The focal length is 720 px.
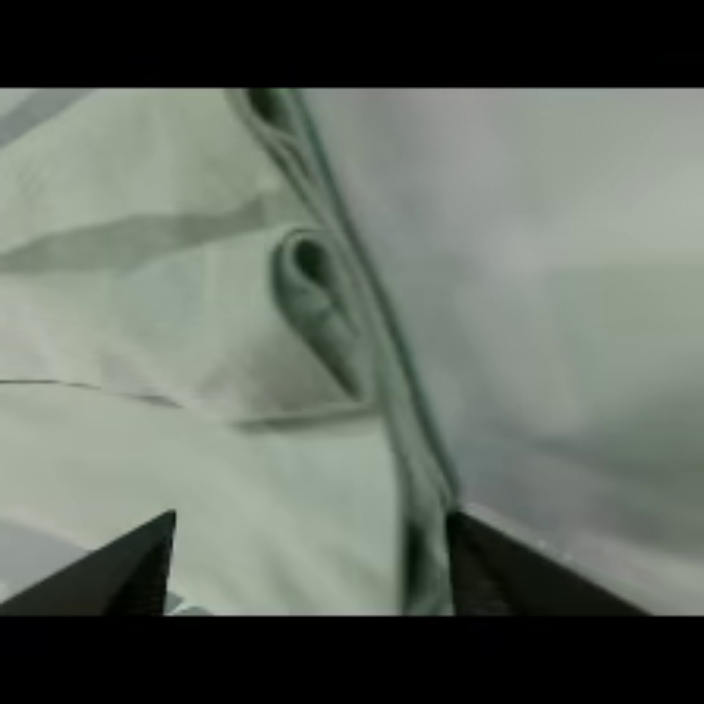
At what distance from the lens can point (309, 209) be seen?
0.563ft

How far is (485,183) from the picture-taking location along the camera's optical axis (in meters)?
0.14

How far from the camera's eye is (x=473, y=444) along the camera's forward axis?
17.7 centimetres

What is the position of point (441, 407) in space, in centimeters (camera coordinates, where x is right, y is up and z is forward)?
(3.4, -0.4, 17.8)

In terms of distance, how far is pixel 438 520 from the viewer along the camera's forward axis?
0.20 metres

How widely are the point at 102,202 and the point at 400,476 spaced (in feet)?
0.39

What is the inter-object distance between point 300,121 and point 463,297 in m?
0.05

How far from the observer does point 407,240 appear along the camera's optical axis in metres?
0.16

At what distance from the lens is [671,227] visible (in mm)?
123

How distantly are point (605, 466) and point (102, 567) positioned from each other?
11.0 centimetres

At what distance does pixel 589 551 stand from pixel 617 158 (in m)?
0.09

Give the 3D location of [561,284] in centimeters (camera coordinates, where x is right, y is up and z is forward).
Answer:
(5.0, 2.1, 14.2)

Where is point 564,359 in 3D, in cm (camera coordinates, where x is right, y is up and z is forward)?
(5.3, 0.6, 14.9)

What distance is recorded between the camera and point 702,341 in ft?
0.42

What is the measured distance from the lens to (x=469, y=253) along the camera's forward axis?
0.15 metres

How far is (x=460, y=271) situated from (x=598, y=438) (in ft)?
0.15

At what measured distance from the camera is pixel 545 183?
0.440 ft

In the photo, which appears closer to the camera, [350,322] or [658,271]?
[658,271]
